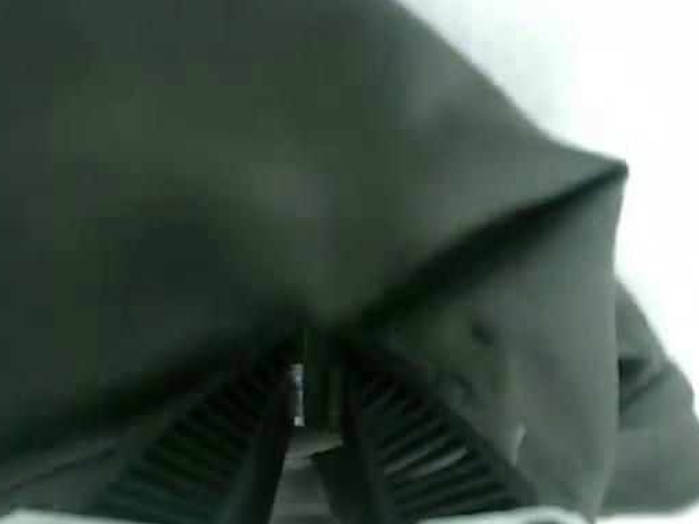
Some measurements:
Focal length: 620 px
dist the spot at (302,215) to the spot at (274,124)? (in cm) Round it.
around 2 cm

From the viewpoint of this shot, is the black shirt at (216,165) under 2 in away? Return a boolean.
false

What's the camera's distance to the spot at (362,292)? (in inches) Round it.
around 5 in

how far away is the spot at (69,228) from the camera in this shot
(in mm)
around 128 mm

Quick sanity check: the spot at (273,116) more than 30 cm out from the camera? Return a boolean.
false

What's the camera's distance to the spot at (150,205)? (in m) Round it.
around 0.13 m

